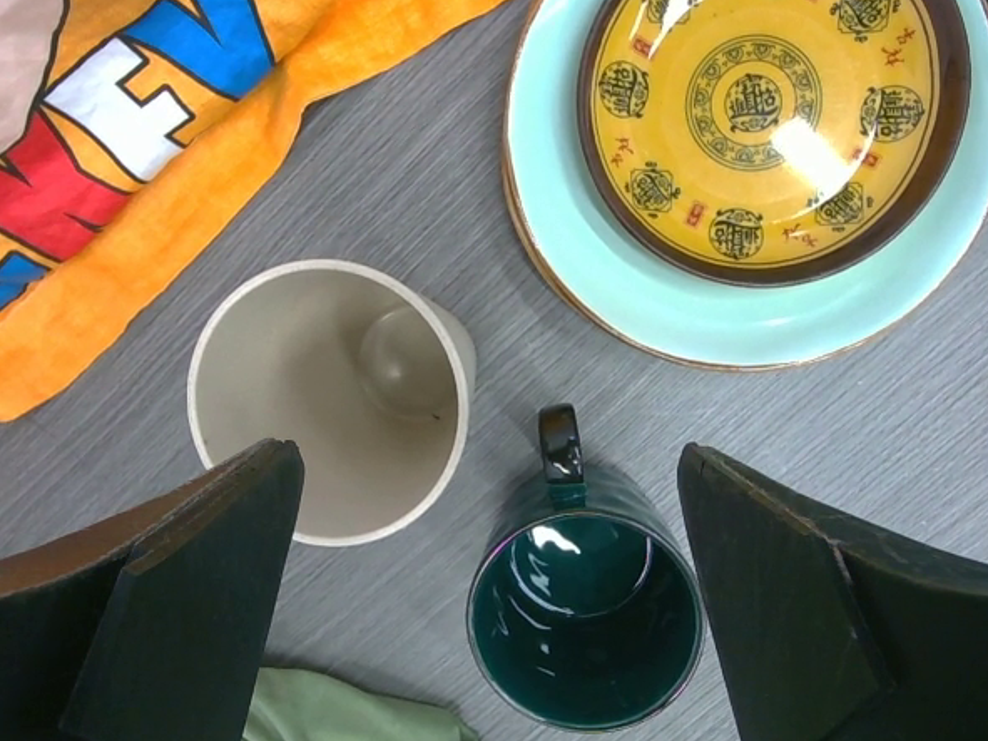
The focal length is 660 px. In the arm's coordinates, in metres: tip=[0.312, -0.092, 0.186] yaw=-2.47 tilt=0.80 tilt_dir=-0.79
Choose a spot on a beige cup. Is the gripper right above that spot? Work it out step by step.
Beige cup: at (325, 355)
Where the gripper would land: (531, 386)
Gap right in the image ≈ -0.087 m
Gap up in the image ≈ 0.017 m
Image right, in the arm's axes = (cos(yaw), sin(yaw)) = (cos(-2.47), sin(-2.47)) = (-0.783, -0.622)
Image up, in the arm's axes = (-sin(yaw), cos(yaw)) = (0.622, -0.783)
Move = gap right × image right + gap up × image up = -0.087 × (-0.783, -0.622) + 0.017 × (0.622, -0.783) = (0.079, 0.041) m
Target = tip + move = (0.312, -0.092) + (0.079, 0.041) = (0.391, -0.051) m
Distance to move = √(0.079² + 0.041²) = 0.089 m
Lined up (within 0.02 m)? 0.089 ≥ 0.02, so no
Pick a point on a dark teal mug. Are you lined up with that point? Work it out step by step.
Dark teal mug: at (585, 611)
Where the gripper would land: (531, 386)
Gap right in the image ≈ 0.027 m
Gap up in the image ≈ -0.109 m
Image right, in the arm's axes = (cos(yaw), sin(yaw)) = (cos(-2.47), sin(-2.47)) = (-0.783, -0.622)
Image up, in the arm's axes = (-sin(yaw), cos(yaw)) = (0.622, -0.783)
Move = gap right × image right + gap up × image up = 0.027 × (-0.783, -0.622) + (-0.109) × (0.622, -0.783) = (-0.089, 0.069) m
Target = tip + move = (0.312, -0.092) + (-0.089, 0.069) = (0.223, -0.023) m
Distance to move = √((-0.089)² + 0.069²) = 0.113 m
Lined up (within 0.02 m)? 0.113 ≥ 0.02, so no
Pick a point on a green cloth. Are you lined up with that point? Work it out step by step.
Green cloth: at (313, 725)
Where the gripper would land: (531, 386)
Gap right in the image ≈ -0.107 m
Gap up in the image ≈ -0.167 m
Image right, in the arm's axes = (cos(yaw), sin(yaw)) = (cos(-2.47), sin(-2.47)) = (-0.783, -0.622)
Image up, in the arm's axes = (-sin(yaw), cos(yaw)) = (0.622, -0.783)
Move = gap right × image right + gap up × image up = -0.107 × (-0.783, -0.622) + (-0.167) × (0.622, -0.783) = (-0.020, 0.197) m
Target = tip + move = (0.312, -0.092) + (-0.020, 0.197) = (0.292, 0.105) m
Distance to move = √((-0.020)² + 0.197²) = 0.198 m
Lined up (within 0.02 m)? 0.198 ≥ 0.02, so no
